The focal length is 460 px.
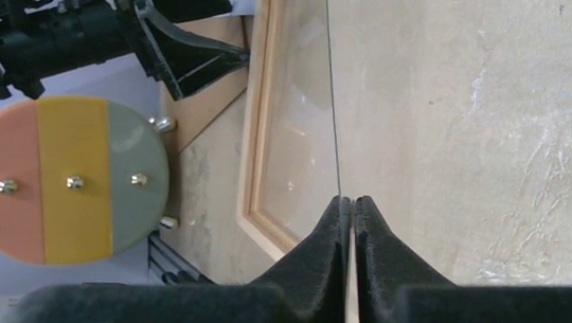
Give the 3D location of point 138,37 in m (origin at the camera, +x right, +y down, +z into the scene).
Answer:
(-0.122, -0.105, 0.410)

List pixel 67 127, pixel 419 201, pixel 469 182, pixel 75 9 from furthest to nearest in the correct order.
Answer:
pixel 67 127 > pixel 75 9 > pixel 419 201 > pixel 469 182

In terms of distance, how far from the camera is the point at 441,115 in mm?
269

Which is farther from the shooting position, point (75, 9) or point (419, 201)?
point (75, 9)

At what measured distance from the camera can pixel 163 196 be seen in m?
0.71

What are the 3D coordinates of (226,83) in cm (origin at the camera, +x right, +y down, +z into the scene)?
(-6.7, -9.1, 55.1)

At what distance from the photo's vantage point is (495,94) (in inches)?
9.22

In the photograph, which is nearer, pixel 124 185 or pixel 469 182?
pixel 469 182

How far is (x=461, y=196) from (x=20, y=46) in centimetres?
38.4

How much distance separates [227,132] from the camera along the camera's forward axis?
0.56 metres

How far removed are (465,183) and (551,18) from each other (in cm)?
9.9

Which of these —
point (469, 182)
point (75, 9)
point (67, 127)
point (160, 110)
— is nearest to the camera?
point (469, 182)

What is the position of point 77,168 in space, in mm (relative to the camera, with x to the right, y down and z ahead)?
(-273, 10, 659)

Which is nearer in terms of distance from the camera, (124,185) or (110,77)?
(124,185)

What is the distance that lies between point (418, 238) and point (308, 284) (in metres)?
0.23

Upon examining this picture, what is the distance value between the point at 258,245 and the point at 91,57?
0.24 m

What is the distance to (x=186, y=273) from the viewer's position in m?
0.70

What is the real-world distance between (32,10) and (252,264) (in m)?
0.31

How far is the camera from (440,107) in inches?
10.58

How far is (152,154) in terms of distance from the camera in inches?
27.49

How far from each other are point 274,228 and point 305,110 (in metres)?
0.12

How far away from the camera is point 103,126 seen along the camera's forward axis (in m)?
0.67

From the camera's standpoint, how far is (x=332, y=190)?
1.226ft
